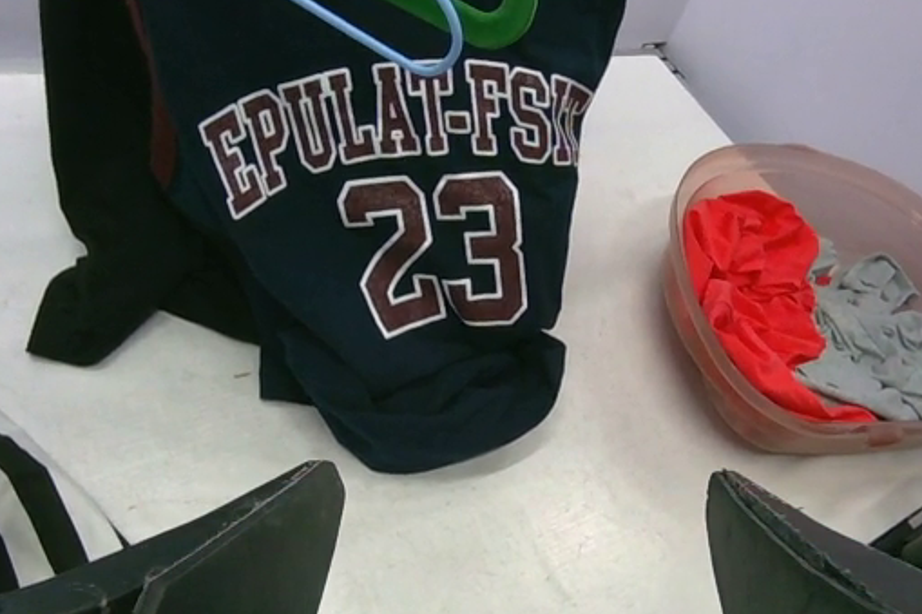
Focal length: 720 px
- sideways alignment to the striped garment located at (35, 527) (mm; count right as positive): -303
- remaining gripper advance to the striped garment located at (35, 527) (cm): 12
